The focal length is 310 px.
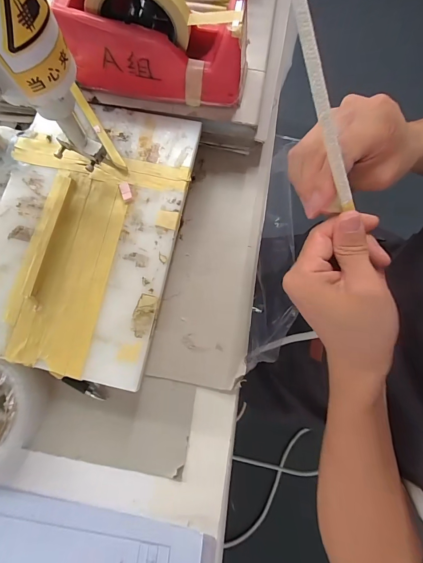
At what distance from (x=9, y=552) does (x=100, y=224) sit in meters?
0.332

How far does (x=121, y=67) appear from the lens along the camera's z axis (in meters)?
0.296

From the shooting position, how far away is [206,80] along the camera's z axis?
307 millimetres

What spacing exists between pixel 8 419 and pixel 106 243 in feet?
0.630

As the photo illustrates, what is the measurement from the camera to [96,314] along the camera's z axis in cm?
31.2

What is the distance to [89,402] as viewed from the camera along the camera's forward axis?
356mm

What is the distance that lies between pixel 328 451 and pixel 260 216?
25.1 cm

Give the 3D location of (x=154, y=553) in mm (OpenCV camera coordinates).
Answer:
(-60, 255, 351)

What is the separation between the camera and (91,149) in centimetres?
27.9

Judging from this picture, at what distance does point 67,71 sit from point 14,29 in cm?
4.6

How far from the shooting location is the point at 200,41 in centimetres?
30.9

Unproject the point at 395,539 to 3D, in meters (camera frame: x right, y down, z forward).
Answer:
(0.139, 0.192, 0.292)

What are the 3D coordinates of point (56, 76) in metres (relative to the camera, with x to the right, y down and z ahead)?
(-0.104, -0.138, 0.179)

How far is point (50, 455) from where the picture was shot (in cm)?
35.2

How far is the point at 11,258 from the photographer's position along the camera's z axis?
12.44 inches

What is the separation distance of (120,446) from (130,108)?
1.250ft

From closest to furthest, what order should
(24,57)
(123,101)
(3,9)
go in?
(3,9), (24,57), (123,101)

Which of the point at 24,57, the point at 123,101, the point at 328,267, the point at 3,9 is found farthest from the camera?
the point at 123,101

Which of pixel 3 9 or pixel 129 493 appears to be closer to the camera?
pixel 3 9

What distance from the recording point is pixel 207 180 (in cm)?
40.3

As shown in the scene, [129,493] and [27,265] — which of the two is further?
[129,493]

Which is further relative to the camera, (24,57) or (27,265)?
(27,265)

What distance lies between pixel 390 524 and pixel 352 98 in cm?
33.8
